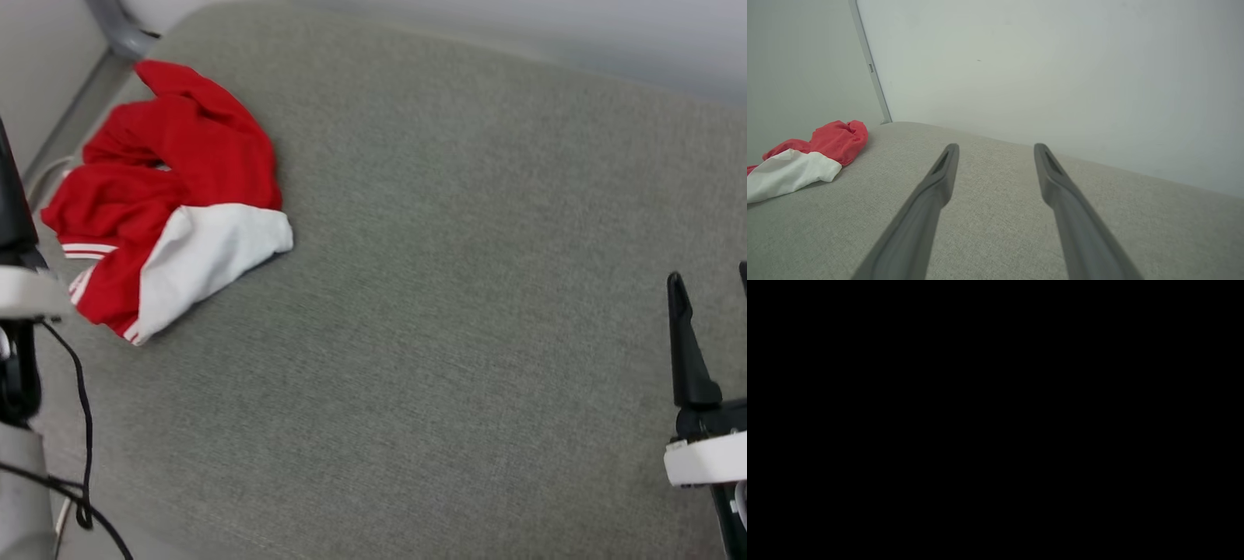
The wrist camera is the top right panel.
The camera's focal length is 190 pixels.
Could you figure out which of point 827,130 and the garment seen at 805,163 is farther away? Point 827,130, I'd say.
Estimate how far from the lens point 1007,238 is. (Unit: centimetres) 20.4 cm from the camera.
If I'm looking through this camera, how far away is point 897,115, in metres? That's 0.986 m.
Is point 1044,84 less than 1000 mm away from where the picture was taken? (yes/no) Yes
